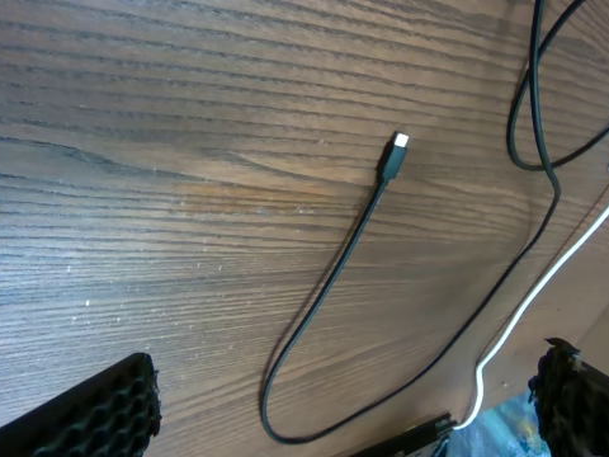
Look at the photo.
Based on this photo, what's the distance between pixel column 513, row 392 and pixel column 506, row 243, in centimetres? Answer in JSON.
Answer:
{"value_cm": 50.2}
From the camera's point of view, is pixel column 432, row 99 or pixel column 464, row 168 farther away? Answer in JSON.
Answer:
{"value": "pixel column 464, row 168"}
Does pixel column 70, row 182 appear deeper in the image than pixel column 506, row 243? Answer in JSON.
Answer:
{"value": false}
What's the length of the vector from pixel column 432, row 99 to pixel column 19, row 321, in centimetres? Answer in JSON.
Answer:
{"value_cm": 23.8}
